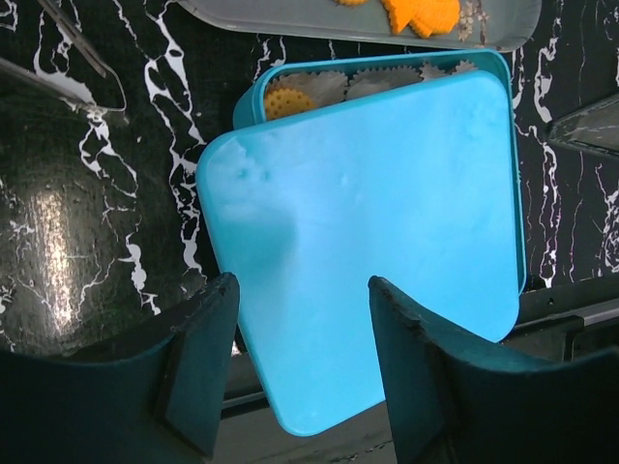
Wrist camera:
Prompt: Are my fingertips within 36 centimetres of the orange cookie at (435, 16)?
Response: yes

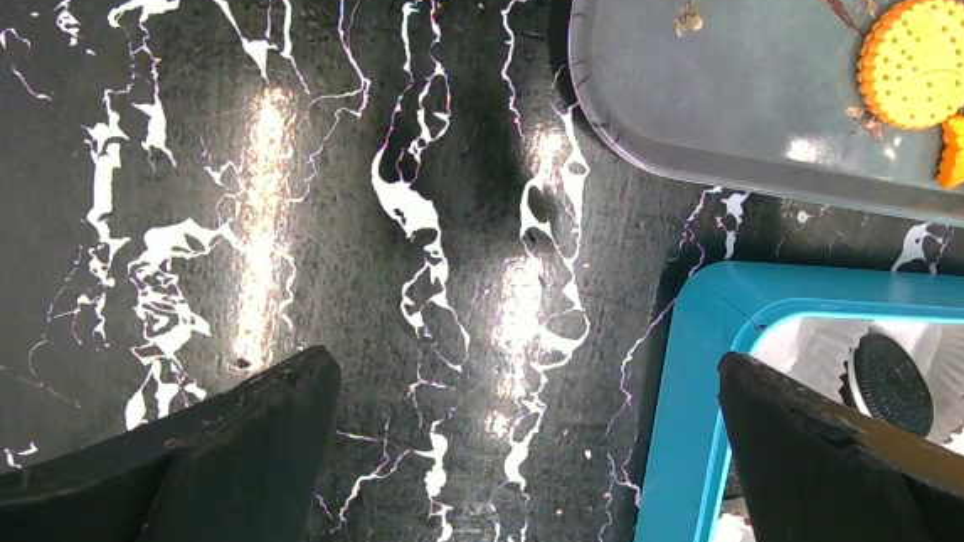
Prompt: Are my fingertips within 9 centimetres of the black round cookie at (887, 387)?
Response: no

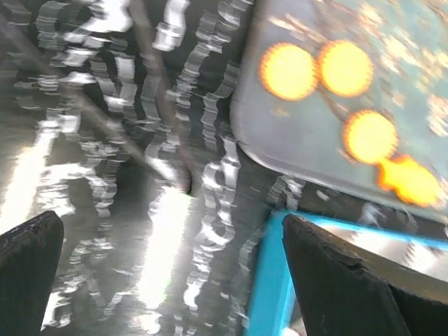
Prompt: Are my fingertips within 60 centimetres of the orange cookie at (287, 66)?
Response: yes

